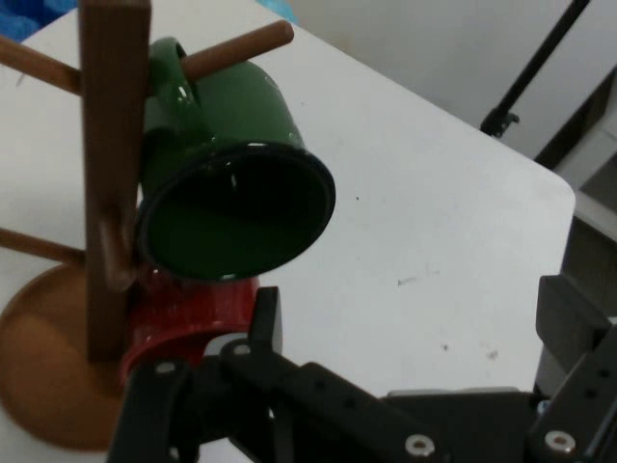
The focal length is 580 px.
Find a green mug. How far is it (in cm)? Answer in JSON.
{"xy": [238, 198], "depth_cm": 32.5}
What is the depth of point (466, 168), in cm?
69.6
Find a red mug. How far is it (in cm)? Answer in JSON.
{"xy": [174, 317], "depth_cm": 35.2}
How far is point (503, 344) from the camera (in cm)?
56.4
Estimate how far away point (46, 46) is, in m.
0.60
